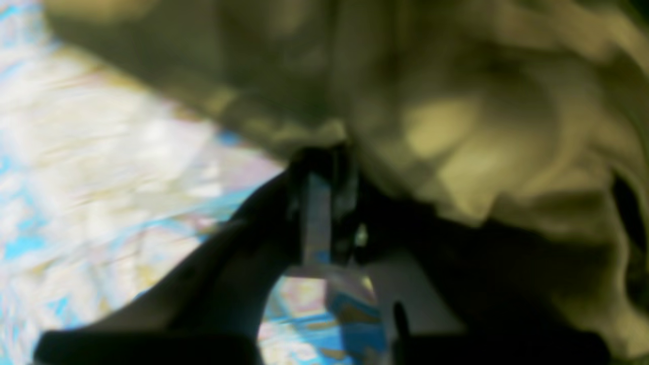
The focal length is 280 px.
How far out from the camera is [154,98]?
0.12 metres

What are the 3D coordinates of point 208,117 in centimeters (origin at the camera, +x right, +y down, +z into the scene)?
(-5.3, -3.0, 12.1)

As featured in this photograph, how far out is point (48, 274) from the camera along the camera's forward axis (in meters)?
0.17

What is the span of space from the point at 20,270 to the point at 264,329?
0.16 metres

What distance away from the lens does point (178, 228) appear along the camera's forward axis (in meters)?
0.14

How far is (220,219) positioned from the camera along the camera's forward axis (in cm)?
14.0

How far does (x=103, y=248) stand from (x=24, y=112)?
0.08 metres

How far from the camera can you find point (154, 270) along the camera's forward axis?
15.5cm

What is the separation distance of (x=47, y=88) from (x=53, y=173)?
44 mm

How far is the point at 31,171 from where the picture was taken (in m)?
0.15

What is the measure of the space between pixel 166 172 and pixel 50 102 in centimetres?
6.6

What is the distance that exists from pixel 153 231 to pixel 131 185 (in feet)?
0.09

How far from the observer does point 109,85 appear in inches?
4.97

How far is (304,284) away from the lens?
0.478 feet

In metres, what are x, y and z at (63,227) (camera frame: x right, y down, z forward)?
(-0.152, 0.024, 0.155)

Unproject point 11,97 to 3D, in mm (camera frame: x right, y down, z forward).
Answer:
(-160, -44, 134)

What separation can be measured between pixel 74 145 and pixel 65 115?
0.049 ft

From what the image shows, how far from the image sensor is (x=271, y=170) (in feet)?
0.41

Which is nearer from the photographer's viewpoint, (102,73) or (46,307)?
(102,73)
